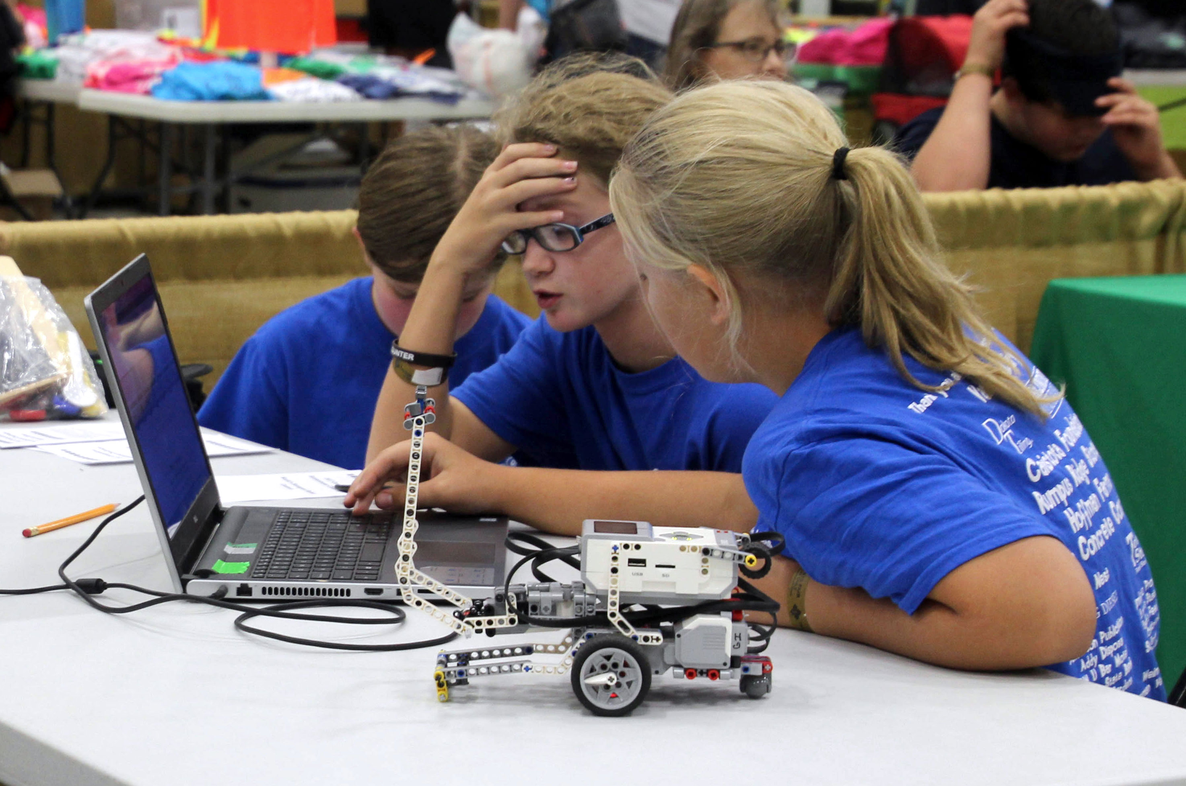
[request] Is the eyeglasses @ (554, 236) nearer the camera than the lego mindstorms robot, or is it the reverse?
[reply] The lego mindstorms robot
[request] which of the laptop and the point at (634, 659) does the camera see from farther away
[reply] The laptop
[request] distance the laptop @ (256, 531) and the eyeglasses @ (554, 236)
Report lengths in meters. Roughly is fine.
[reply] About 0.4 m
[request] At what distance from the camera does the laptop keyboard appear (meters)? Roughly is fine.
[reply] About 1.5 m
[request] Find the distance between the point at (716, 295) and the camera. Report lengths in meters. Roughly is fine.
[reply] About 1.4 m
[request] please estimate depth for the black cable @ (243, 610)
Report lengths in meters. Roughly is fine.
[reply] About 1.4 m
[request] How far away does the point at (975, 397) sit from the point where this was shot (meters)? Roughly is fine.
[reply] About 1.4 m
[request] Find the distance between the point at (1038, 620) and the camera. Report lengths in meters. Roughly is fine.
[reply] About 1.3 m
